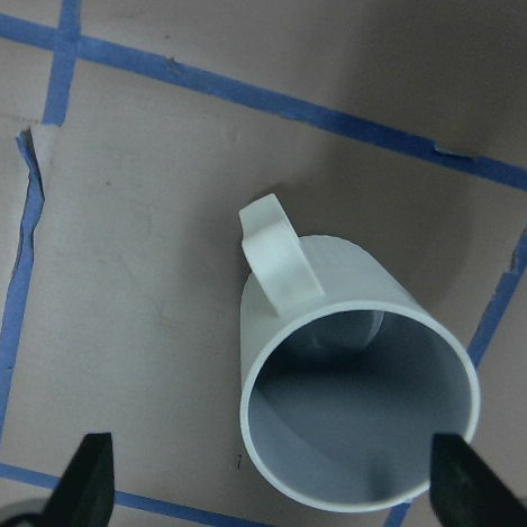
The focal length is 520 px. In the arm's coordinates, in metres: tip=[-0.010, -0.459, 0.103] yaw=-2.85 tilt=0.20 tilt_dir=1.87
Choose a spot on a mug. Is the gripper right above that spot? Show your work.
Mug: at (353, 374)
Spot straight below the gripper: (251, 306)
Offset right in the image ≈ 0.050 m
Offset up in the image ≈ -0.031 m
Image right, in the arm's axes = (cos(yaw), sin(yaw)) = (cos(-2.85), sin(-2.85)) = (-0.958, -0.287)
Image up, in the arm's axes = (-sin(yaw), cos(yaw)) = (0.287, -0.958)
Move = offset right × image right + offset up × image up = 0.050 × (-0.958, -0.287) + (-0.031) × (0.287, -0.958) = (-0.057, 0.015) m
Goal = tip + move = (-0.010, -0.459) + (-0.057, 0.015) = (-0.067, -0.444) m
Length of the move = √((-0.057)² + 0.015²) = 0.059 m
Lined up (within 0.02 m)? 0.059 ≥ 0.02, so no
